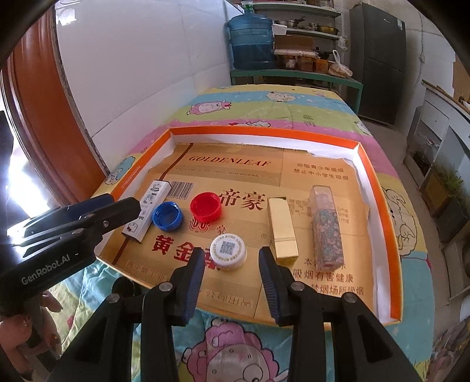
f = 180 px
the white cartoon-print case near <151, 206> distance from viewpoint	0.18 m.
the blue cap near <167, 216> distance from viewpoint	0.18 m.
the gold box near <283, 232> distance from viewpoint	0.14 m.
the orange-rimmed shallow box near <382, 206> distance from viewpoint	0.13 m.
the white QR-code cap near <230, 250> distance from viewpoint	0.14 m.
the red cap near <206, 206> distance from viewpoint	0.18 m.
